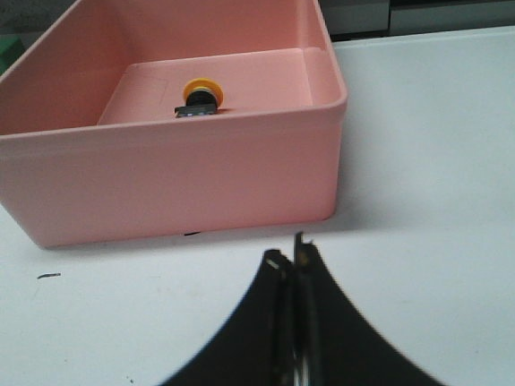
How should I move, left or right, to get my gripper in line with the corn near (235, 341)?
Corn not found
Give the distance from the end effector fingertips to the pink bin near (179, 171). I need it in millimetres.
175
